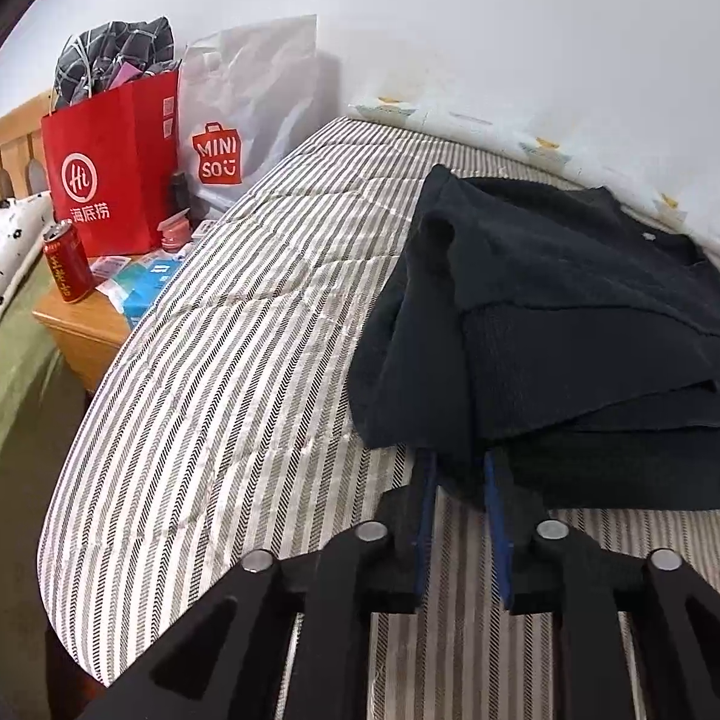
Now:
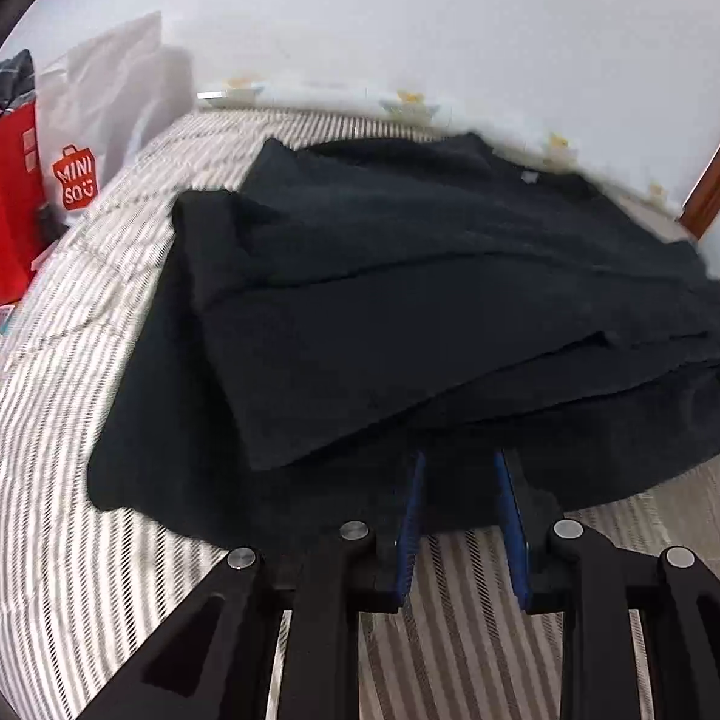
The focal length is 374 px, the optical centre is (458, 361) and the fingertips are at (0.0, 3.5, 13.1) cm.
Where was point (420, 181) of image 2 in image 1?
[571, 230]
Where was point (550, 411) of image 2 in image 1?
[671, 435]
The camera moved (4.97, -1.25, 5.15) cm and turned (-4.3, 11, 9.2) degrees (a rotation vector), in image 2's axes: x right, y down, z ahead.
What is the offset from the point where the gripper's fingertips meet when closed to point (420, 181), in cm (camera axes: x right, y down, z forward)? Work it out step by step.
Match in image 1: (571, 230)
Lens distortion: too large to triangulate
Depth by eye ≈ 28.7 cm
Right of the camera ≈ -3.2 cm
Down from the camera ≈ -15.2 cm
From the fingertips = (right, down, depth) - fingertips = (-3.2, -15.2, 28.7) - (0.0, 3.5, 13.1) = (-3.2, -18.7, 15.6) cm
Is that point where the fingertips would close? no
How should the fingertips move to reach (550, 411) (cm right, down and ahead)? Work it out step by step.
Match in image 1: (671, 435)
Lens distortion: too large to triangulate
Depth by eye ≈ 17.0 cm
Right of the camera = (x - centre x) × depth / focal length = (550 - 458) × 17.0 / 374 = 4.2 cm
Down from the camera = (y - centre y) × depth / focal length = (411 - 361) × 17.0 / 374 = 2.3 cm
From the fingertips = (right, down, depth) - fingertips = (4.2, 2.3, 17.0) - (0.0, 3.5, 13.1) = (4.2, -1.2, 3.9) cm
Is that point where the fingertips would close? no
